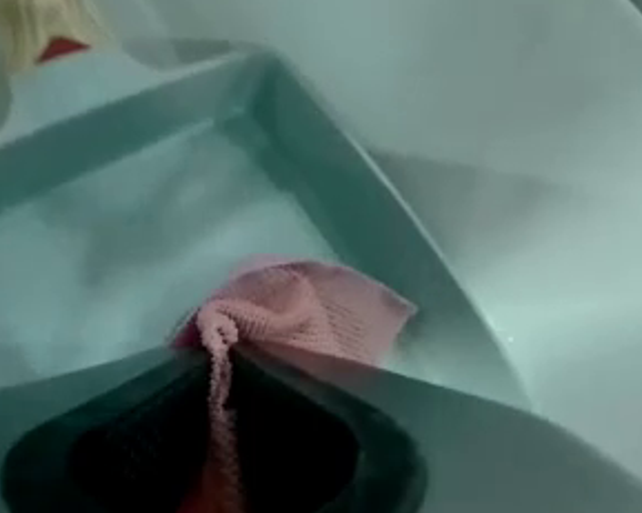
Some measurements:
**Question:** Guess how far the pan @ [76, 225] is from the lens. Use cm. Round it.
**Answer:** Around 10 cm.

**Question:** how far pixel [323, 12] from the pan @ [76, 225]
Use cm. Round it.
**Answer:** Around 12 cm.

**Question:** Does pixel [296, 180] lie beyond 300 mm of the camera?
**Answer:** No.

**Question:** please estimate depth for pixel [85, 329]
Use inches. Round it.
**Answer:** Around 4 in.

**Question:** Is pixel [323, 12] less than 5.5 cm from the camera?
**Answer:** No.

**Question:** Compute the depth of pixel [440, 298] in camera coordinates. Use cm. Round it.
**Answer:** Around 14 cm.

